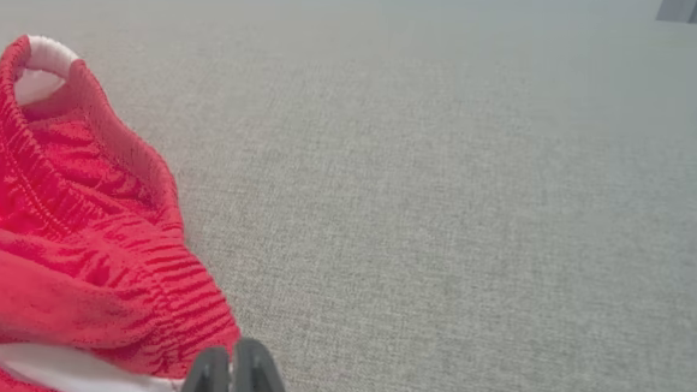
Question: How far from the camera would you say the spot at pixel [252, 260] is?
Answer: Approx. 7.9 inches

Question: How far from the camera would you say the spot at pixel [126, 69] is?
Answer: Approx. 12.1 inches

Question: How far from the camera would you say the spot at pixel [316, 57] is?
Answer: Approx. 12.8 inches

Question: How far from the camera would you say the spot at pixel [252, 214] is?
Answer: Approx. 8.6 inches

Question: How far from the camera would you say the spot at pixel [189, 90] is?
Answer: Approx. 11.4 inches

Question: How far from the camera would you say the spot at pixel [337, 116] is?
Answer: Approx. 10.8 inches

